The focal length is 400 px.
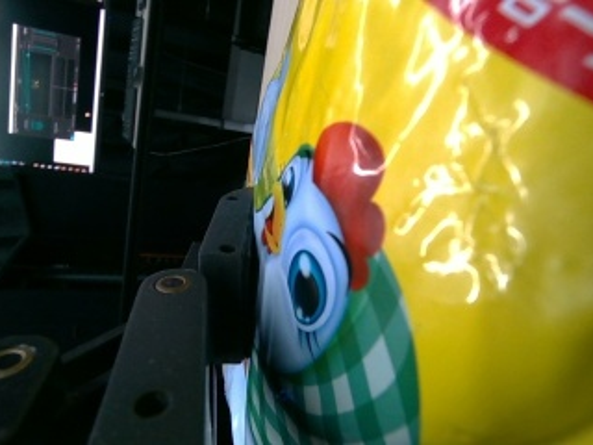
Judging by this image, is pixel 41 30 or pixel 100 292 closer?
pixel 41 30

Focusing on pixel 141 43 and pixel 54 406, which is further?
pixel 141 43

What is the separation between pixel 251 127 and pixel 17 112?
90.0 centimetres

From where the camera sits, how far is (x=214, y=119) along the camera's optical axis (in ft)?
5.361

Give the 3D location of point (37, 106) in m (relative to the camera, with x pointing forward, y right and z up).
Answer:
(1.528, -1.000, 0.449)

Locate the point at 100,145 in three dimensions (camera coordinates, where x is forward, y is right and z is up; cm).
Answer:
(166.1, -81.7, 32.2)

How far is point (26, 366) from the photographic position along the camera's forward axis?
6.1 cm

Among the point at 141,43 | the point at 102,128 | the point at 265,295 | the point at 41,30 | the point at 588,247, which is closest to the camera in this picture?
the point at 588,247

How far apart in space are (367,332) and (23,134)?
1868 mm

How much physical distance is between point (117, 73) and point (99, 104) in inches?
6.63

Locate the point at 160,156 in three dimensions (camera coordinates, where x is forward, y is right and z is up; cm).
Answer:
(180.9, -61.7, 29.9)

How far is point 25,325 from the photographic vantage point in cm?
161.7

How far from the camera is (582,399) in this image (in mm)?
44

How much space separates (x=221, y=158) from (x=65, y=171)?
689 millimetres

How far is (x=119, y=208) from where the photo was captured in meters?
1.919

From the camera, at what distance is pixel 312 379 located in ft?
0.227

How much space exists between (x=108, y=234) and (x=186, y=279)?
2075 millimetres

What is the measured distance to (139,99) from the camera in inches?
47.96

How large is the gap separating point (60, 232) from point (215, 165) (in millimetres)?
808

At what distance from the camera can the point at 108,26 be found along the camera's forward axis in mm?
1559

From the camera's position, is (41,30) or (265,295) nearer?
(265,295)

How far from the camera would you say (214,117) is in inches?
64.59

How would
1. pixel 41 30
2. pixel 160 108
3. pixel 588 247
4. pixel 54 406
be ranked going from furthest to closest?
pixel 160 108 > pixel 41 30 > pixel 54 406 > pixel 588 247
